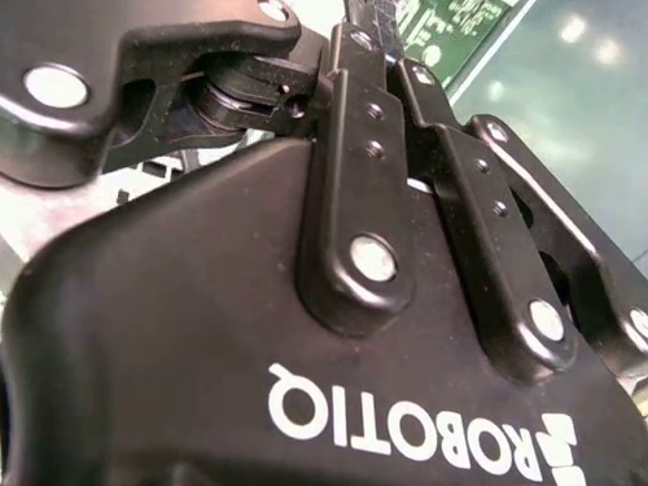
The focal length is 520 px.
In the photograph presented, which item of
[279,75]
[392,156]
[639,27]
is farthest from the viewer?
[639,27]

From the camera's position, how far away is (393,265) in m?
0.073

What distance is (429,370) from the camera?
7.3 cm

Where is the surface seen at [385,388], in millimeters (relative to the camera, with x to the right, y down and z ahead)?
(8, 19, 68)

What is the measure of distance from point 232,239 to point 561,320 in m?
0.053

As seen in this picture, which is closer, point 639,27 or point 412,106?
point 412,106

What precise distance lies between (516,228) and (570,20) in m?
0.124

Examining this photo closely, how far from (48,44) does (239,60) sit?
43mm

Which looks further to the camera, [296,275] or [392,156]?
[392,156]

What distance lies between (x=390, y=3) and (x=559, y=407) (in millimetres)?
128

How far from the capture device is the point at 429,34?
0.681 ft

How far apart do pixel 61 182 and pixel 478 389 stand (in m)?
0.069

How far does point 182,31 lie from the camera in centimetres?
9.5

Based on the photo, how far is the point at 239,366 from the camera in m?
0.061

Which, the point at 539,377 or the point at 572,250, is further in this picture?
the point at 572,250

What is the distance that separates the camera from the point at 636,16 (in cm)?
18.0

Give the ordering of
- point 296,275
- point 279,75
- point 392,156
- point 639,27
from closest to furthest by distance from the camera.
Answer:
point 296,275, point 392,156, point 279,75, point 639,27

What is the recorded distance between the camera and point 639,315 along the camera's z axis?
9.8 centimetres

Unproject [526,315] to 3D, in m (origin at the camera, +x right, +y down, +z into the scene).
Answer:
(0.031, 0.011, 0.077)

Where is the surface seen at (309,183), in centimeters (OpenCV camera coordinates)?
(-0.2, -1.0, 8.8)

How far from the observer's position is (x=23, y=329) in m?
0.058

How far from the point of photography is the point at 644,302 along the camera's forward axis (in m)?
0.102

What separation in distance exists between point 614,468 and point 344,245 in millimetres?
54
